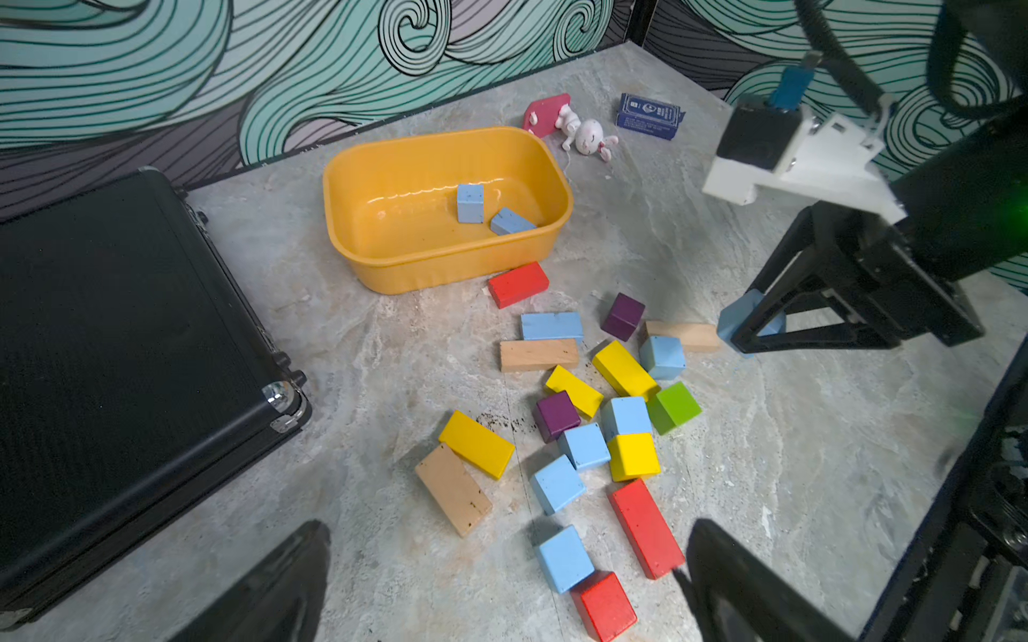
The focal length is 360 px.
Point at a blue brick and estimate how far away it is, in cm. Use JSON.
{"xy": [583, 444], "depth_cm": 29.0}
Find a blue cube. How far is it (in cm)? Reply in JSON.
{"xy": [562, 553], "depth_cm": 25.3}
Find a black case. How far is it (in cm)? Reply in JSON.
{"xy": [144, 368], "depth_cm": 25.9}
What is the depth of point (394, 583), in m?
0.263
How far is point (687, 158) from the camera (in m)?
0.539
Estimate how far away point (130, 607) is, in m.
0.245
